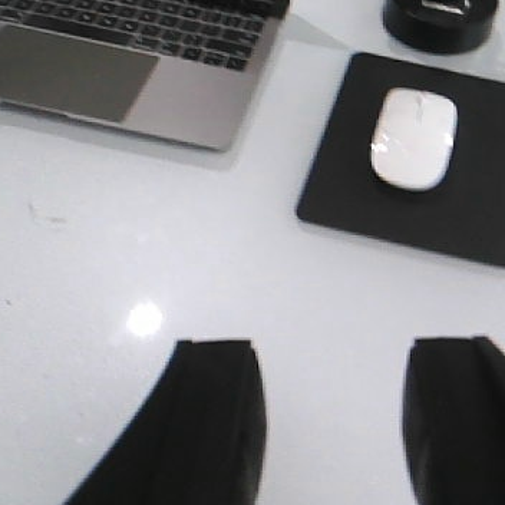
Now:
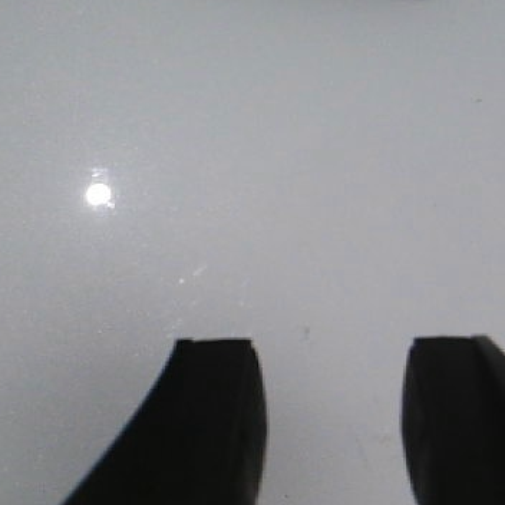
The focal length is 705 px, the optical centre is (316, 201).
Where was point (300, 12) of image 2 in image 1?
[390, 288]
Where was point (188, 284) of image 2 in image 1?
out of view
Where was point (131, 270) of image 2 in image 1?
out of view
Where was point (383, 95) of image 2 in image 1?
hidden
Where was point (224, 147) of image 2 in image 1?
[308, 438]
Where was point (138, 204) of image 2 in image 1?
hidden
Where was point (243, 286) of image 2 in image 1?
out of view
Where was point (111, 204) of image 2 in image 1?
hidden
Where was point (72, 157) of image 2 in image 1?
hidden
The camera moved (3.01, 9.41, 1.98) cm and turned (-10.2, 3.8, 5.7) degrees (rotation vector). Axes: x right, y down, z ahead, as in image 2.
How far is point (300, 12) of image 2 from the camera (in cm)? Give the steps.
Match in image 1: (390, 288)
Lens distortion: small
Without the rotation = (390, 288) rotated by (10.2, -3.8, -5.7) degrees = (345, 157)
Parallax in y = 157 − 12 = 145 px
Pixels from centre = 157 − 201 = -44 px
Depth = (focal length × move down − pixels from centre × move ahead) ÷ parallax = (705 × 9.41 − (-44) × 1.98) ÷ 145 = (6634.05 − (-87.12)) ÷ 145 = 6721.17 ÷ 145 = 46.4 cm
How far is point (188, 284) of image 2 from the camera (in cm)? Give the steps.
Match in image 1: out of view, so can't triangulate
Depth by eye ≈ 35.6 cm
